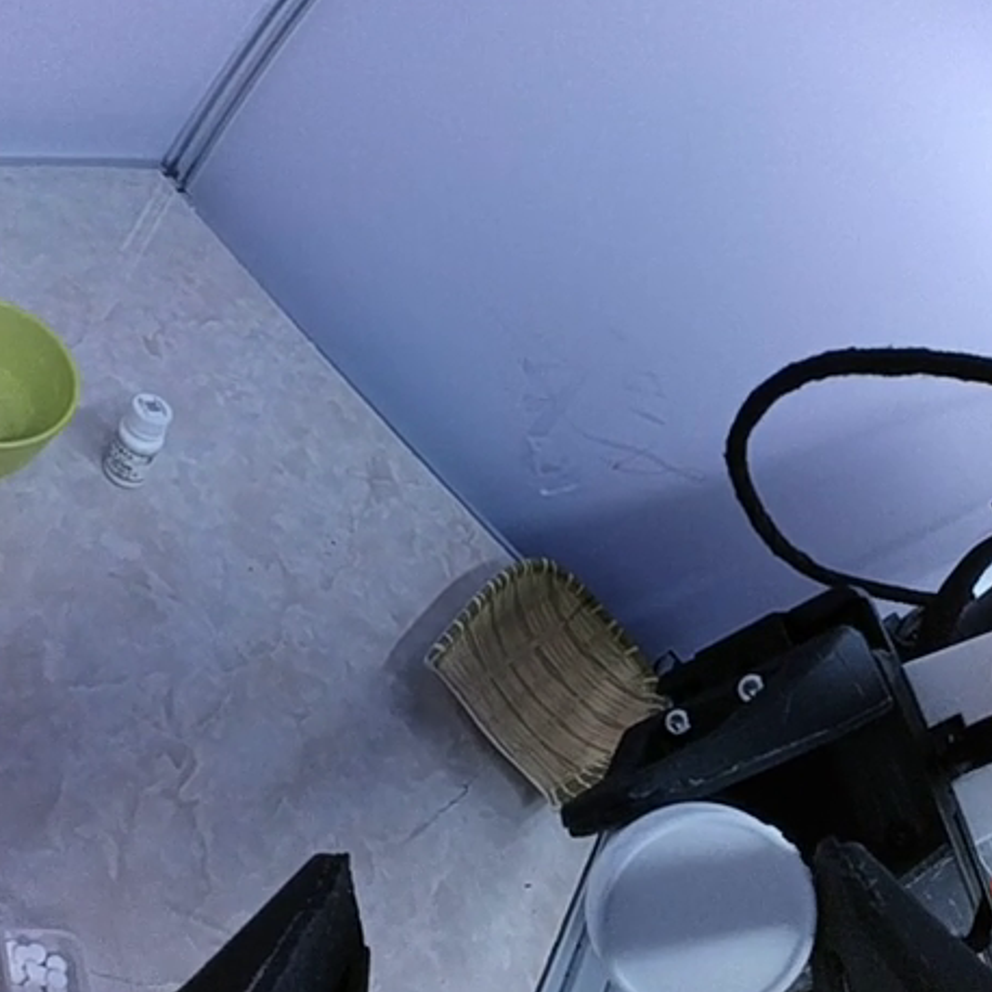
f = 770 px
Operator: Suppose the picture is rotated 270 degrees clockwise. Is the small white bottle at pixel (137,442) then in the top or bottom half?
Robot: Bottom
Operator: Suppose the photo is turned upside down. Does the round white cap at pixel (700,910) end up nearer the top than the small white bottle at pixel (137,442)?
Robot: Yes
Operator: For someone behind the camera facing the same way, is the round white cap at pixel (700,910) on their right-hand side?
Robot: Yes
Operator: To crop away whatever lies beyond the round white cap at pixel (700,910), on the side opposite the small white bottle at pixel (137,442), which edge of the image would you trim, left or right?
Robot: Right
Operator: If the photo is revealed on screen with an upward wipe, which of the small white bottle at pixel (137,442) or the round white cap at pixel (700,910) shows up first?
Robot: The round white cap
